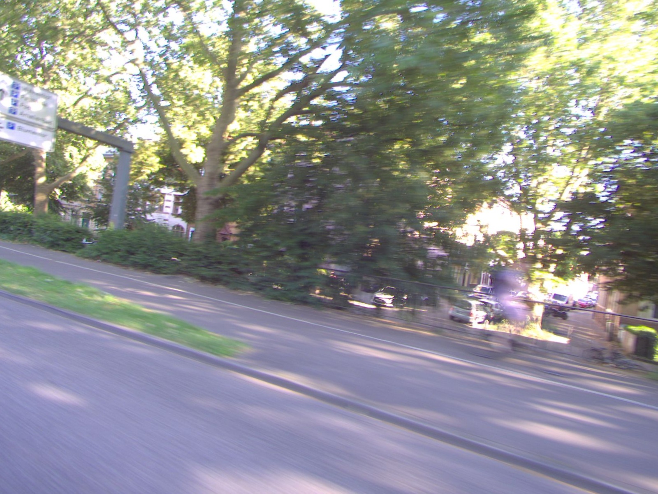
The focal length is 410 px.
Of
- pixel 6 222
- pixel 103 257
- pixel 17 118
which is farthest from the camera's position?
pixel 6 222

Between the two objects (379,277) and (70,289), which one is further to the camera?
(379,277)

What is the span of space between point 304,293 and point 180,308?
3.51m

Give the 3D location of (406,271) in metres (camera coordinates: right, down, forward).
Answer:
(2.18, 0.68, 11.36)

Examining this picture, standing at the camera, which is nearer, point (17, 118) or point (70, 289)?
point (70, 289)

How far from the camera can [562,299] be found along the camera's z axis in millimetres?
54059

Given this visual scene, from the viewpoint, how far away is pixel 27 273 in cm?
1037

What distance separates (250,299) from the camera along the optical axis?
10.5m

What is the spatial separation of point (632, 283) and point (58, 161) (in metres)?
41.0

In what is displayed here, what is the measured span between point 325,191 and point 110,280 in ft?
20.8

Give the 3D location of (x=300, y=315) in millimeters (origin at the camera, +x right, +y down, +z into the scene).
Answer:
(-657, 1493, 9220)

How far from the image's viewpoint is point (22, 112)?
1328cm

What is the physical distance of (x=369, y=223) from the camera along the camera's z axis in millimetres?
9600

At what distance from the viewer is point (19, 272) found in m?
10.2

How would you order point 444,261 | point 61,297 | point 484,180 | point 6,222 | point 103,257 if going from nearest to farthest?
point 61,297 → point 444,261 → point 484,180 → point 103,257 → point 6,222

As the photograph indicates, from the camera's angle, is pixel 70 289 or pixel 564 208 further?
pixel 564 208

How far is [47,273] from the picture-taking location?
36.9 feet

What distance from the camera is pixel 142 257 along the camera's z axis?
13.9 meters

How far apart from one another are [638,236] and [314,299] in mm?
12546

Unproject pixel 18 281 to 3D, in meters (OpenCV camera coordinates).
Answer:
(-7.12, 0.77, 9.44)

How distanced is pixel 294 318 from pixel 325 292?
73.5 inches

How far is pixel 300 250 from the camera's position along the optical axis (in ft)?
36.3

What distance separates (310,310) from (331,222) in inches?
91.7
